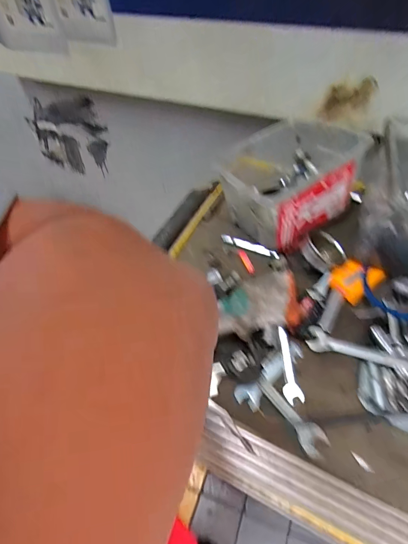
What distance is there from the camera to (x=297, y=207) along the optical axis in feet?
1.536

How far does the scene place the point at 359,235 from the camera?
0.481 metres

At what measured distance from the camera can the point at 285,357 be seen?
42.2 centimetres

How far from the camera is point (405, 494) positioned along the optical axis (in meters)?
0.339

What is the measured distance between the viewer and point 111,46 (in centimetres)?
63.2

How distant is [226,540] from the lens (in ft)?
3.513

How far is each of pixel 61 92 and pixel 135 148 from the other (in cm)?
24.5

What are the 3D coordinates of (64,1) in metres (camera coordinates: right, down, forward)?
(-0.307, -0.592, 0.734)

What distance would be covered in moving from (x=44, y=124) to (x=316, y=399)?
1.173 meters

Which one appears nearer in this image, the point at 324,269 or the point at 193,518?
the point at 324,269

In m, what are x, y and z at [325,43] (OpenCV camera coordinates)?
(0.220, -0.414, 0.607)

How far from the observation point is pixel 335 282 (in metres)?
0.464

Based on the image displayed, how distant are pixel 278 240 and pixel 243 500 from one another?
103.8 cm

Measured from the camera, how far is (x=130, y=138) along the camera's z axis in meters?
0.997

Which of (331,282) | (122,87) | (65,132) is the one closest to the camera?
(331,282)

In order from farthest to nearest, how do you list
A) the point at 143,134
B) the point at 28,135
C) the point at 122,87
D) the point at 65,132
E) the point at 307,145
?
the point at 28,135 > the point at 65,132 > the point at 143,134 > the point at 122,87 > the point at 307,145

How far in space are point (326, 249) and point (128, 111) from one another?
2.105ft

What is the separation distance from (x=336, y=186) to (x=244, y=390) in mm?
312

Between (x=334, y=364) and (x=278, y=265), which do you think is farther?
(x=278, y=265)

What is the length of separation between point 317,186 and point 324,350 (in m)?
0.223

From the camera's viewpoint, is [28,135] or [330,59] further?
[28,135]

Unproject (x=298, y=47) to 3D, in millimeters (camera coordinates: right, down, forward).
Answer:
(174, -414, 617)

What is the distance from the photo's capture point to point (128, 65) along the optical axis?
66.1 centimetres
